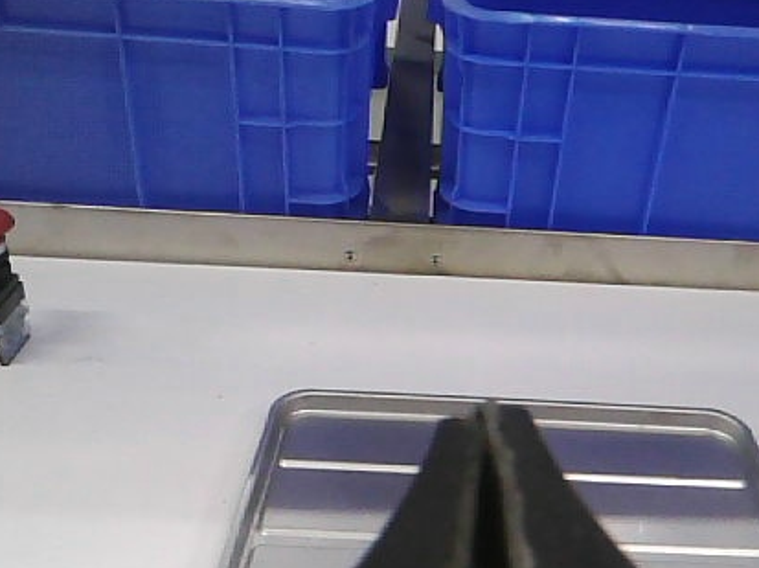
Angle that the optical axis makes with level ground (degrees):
27 deg
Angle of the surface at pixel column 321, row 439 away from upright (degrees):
89 deg
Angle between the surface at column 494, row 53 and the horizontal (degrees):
80 deg
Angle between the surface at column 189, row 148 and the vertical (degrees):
10 deg
